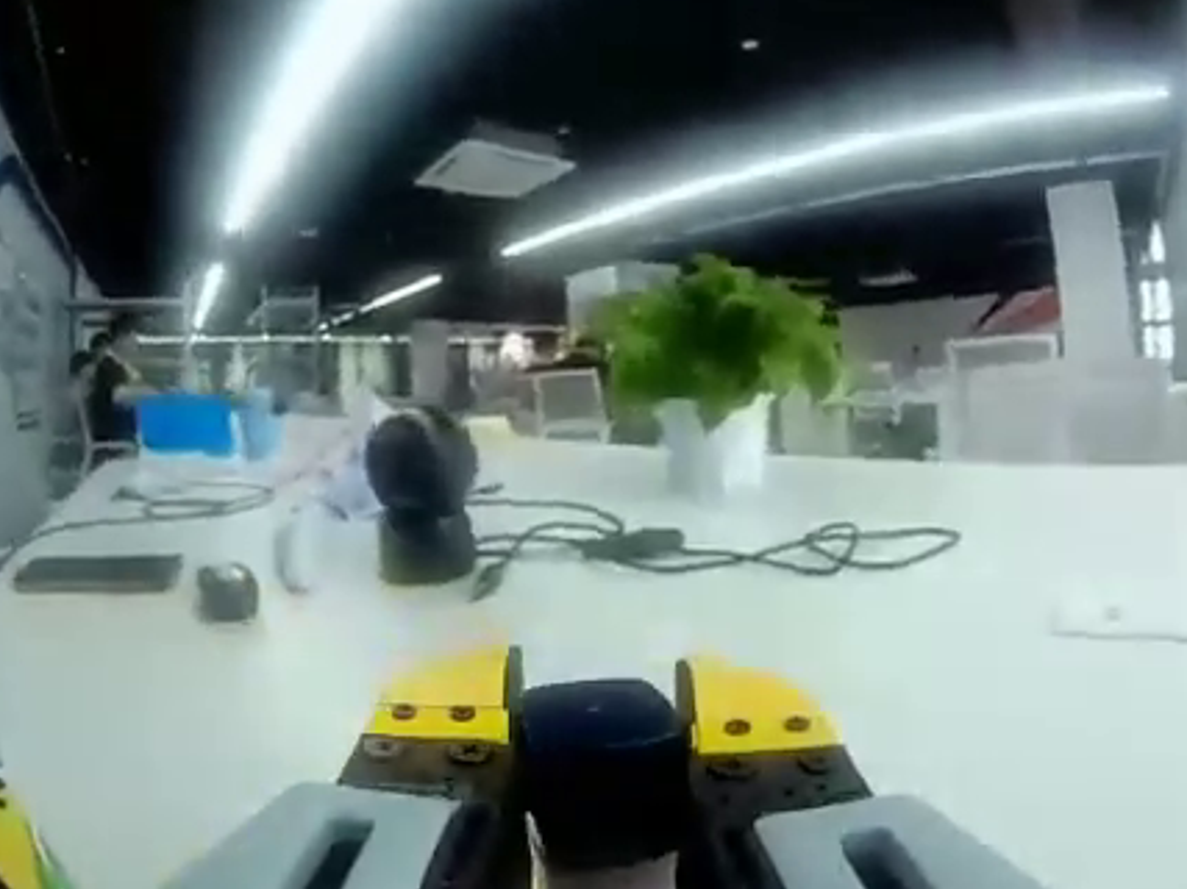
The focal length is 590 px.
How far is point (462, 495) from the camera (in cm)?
44.9
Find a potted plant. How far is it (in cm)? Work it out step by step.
Pixel: (713, 343)
Edge pixels: (649, 407), (830, 323)
Apparent span = sqrt((830 - 649)^2 + (407 - 323)^2) = 200 px
Physical span ≈ 25.6 cm
Distance = focal length * physical span / apparent span = 590 * 25.6 / 200 = 75.5 cm
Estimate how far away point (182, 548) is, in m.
0.44
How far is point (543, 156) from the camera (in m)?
3.64
